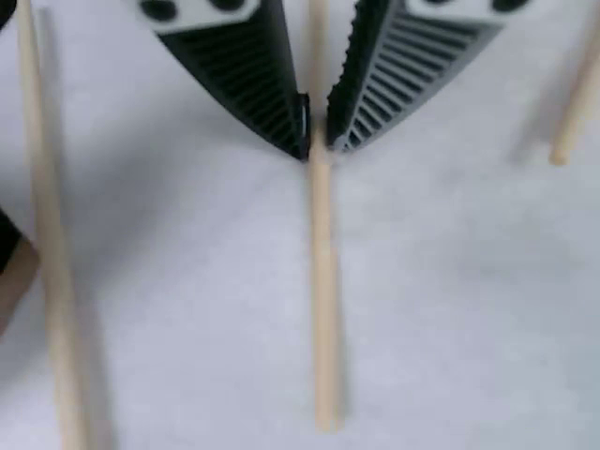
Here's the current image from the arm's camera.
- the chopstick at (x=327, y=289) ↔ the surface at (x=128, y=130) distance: 0.09 metres
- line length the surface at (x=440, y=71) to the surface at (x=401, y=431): 0.08 metres
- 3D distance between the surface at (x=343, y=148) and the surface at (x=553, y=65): 0.09 metres
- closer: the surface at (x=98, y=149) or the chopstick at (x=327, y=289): the chopstick at (x=327, y=289)
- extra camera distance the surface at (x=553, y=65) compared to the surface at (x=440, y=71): 0.06 metres
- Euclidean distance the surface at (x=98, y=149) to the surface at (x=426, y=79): 0.11 metres
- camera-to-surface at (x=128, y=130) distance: 0.15 metres
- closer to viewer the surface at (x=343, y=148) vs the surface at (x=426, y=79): the surface at (x=426, y=79)
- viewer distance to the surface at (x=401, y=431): 0.10 metres
